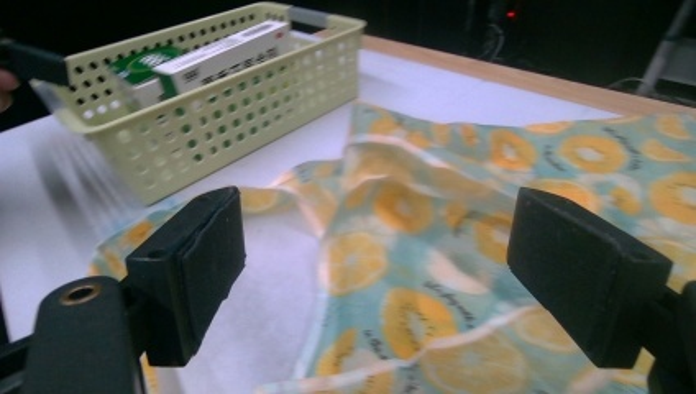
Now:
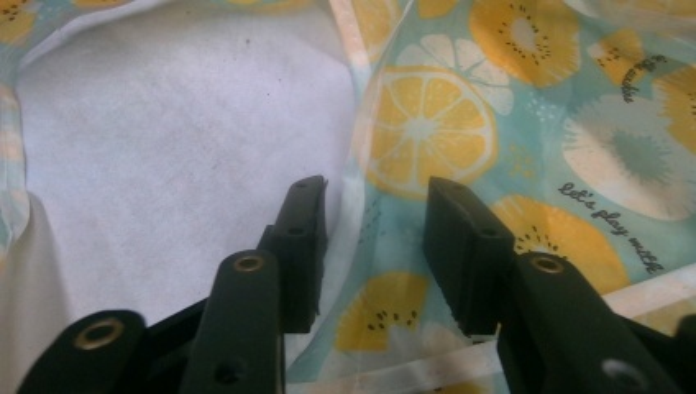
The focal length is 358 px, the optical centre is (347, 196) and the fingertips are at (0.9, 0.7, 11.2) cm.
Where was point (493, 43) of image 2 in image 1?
[386, 215]
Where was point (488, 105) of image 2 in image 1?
[383, 245]
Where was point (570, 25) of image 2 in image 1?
[427, 201]
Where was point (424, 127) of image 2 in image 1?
[351, 258]
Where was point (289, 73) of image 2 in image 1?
[282, 244]
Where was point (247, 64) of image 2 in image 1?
[259, 243]
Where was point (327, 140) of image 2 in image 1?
[305, 277]
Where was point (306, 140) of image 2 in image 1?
[293, 278]
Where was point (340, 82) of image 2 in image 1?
[310, 246]
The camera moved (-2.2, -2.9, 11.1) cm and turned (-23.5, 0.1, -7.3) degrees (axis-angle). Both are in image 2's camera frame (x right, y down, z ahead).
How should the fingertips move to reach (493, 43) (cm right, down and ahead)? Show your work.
Same point in image 1: (386, 215)
Lens distortion: small
Without the rotation = (386, 215) rotated by (23.5, -0.1, 7.3) degrees = (395, 68)
Shift in x = 395 − 493 = -98 px
Pixels from centre = 395 − 347 = 48 px
Depth = (focal length × move right − pixels from centre × move ahead) ÷ shift = (358 × (-2.2) − 48 × 11.1) ÷ (-98) = (-787.6 − 532.8) ÷ (-98) = -1320.4 ÷ (-98) = 13.5 cm
Right of the camera = (x − centre x) × depth ÷ focal length = (493 − 347) × 13.5 ÷ 358 = 5.5 cm
Down from the camera = (y − centre y) × depth ÷ focal length = (43 − 196) × 13.5 ÷ 358 = -5.8 cm
From the fingertips = (right, down, depth) − fingertips = (5.5, -5.8, 13.5) − (0.9, 0.7, 11.2) = (4.6, -6.5, 2.3) cm
Would the fingertips close on that exact spot? no
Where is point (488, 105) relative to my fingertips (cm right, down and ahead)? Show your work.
Same point in image 1: (383, 245)
Lens distortion: small
Without the rotation = (383, 245) rotated by (23.5, -0.1, 7.3) degrees = (386, 100)
Shift in x = 386 − 488 = -102 px
Pixels from centre = 386 − 347 = 39 px
Depth = (focal length × move right − pixels from centre × move ahead) ÷ shift = (358 × (-2.2) − 39 × 11.1) ÷ (-102) = (-787.6 − 432.9) ÷ (-102) = -1220.5 ÷ (-102) = 12.0 cm
Right of the camera = (x − centre x) × depth ÷ focal length = (488 − 347) × 12.0 ÷ 358 = 4.7 cm
Down from the camera = (y − centre y) × depth ÷ focal length = (105 − 196) × 12.0 ÷ 358 = -3.1 cm
From the fingertips = (right, down, depth) − fingertips = (4.7, -3.1, 12.0) − (0.9, 0.7, 11.2) = (3.8, -3.8, 0.8) cm
Would the fingertips close on that exact spot? no
